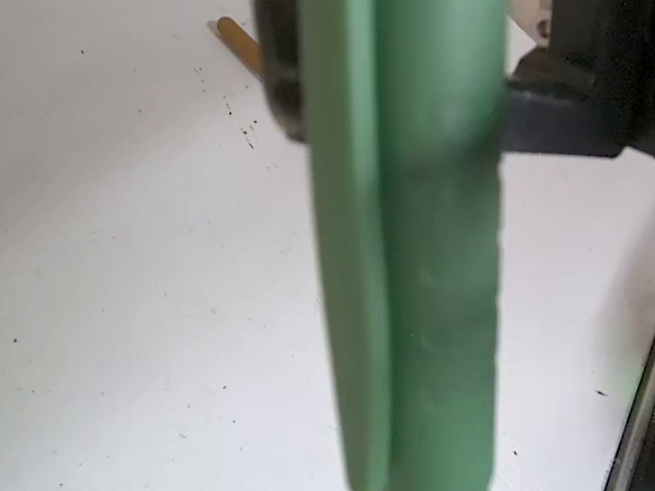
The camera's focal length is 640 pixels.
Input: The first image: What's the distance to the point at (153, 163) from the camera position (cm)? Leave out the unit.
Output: 39
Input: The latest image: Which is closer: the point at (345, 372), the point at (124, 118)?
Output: point at (345, 372)
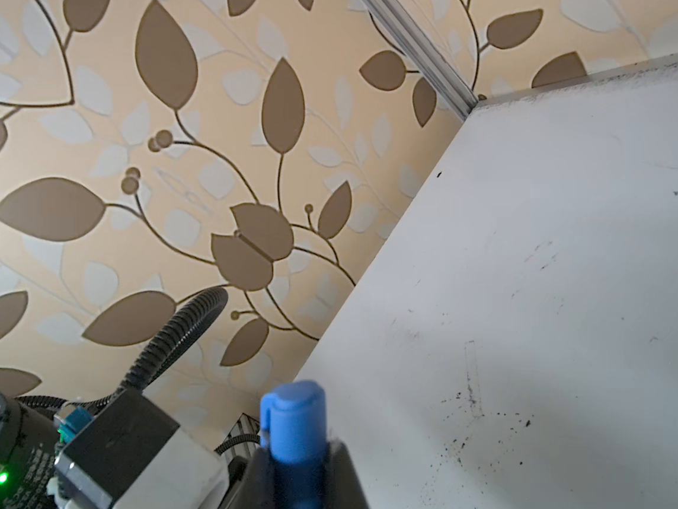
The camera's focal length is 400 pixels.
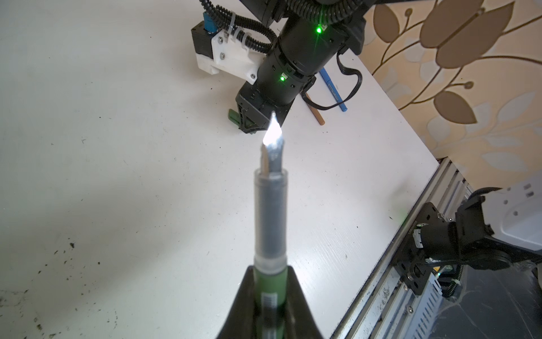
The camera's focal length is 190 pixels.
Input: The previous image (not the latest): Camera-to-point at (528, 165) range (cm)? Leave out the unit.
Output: 58
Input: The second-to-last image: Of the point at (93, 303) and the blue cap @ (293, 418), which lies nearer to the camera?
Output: blue cap @ (293, 418)
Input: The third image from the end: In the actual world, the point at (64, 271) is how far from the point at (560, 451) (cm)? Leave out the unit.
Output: 31
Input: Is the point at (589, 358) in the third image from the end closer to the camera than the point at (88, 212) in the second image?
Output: Yes
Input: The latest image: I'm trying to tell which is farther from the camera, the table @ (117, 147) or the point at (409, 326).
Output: point at (409, 326)
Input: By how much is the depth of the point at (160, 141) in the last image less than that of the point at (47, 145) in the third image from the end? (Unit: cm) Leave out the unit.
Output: 10
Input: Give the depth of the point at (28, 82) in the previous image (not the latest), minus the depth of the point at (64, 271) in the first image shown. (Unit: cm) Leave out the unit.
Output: 19
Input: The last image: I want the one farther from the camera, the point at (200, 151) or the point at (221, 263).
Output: point at (200, 151)
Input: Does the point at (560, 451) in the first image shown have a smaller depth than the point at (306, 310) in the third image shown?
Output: No
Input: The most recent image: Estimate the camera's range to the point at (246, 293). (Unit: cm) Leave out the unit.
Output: 7
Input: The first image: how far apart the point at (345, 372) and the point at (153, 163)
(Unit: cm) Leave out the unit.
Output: 36
